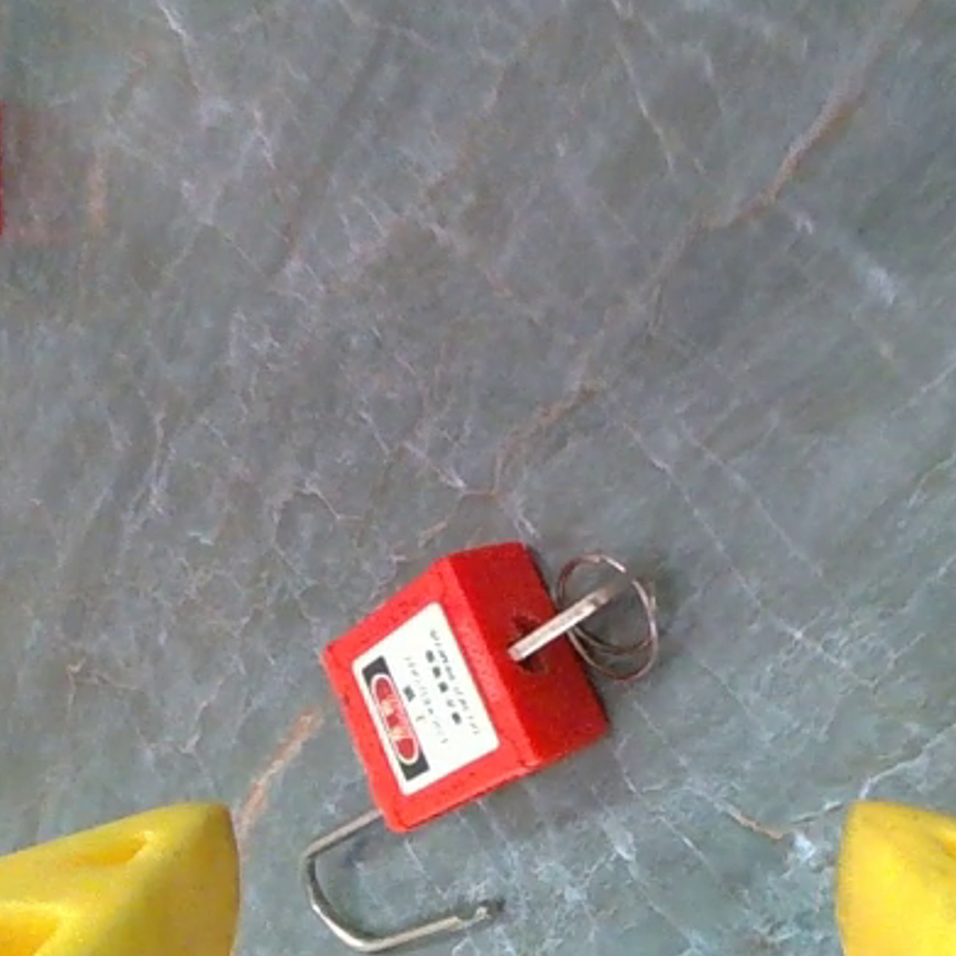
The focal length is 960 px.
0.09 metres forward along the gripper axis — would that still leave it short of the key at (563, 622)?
No.
